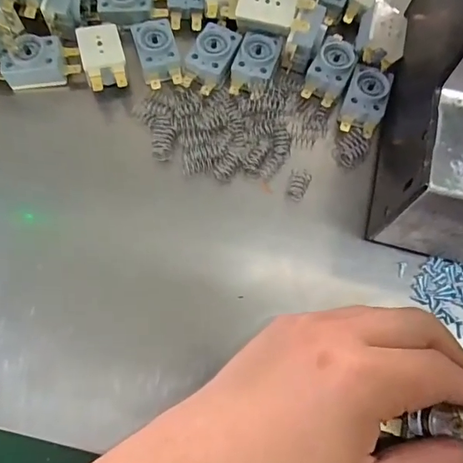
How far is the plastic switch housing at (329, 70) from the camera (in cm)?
29.0
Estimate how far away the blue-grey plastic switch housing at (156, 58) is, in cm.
28.8
